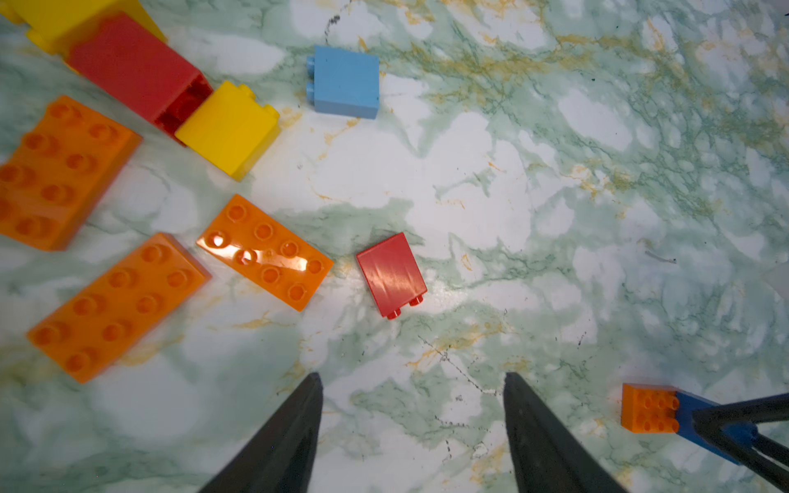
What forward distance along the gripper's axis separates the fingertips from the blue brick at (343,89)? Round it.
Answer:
About 12 centimetres
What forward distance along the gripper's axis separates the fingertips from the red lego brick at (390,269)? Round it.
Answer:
About 8 centimetres
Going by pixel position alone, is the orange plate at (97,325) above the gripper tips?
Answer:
Yep
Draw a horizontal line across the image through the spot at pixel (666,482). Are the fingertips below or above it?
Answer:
Above
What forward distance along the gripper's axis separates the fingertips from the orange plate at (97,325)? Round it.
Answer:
About 3 centimetres
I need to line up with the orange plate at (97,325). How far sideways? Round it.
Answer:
Left: 15 centimetres
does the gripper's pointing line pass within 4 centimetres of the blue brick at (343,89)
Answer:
Nope
